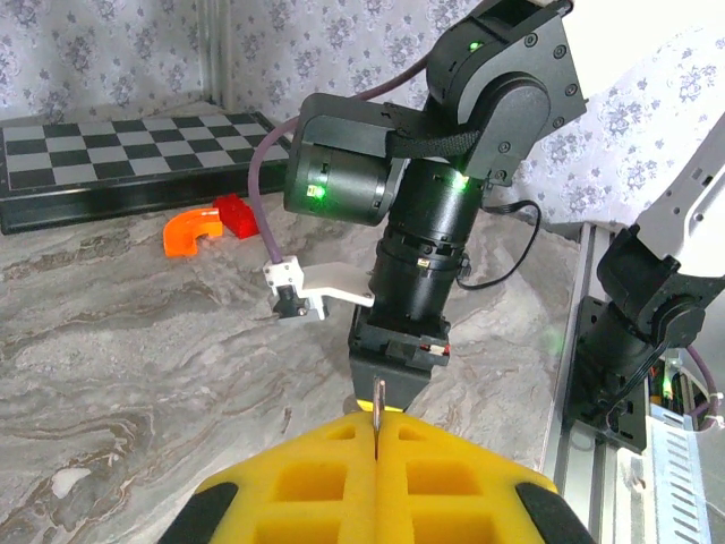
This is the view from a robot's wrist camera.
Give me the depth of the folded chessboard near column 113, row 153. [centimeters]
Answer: 54.2
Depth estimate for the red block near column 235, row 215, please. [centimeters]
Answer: 52.1
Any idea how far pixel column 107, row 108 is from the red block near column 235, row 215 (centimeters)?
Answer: 37.0
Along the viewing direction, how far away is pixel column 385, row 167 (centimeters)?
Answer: 25.5
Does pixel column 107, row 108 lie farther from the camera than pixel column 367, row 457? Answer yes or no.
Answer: yes
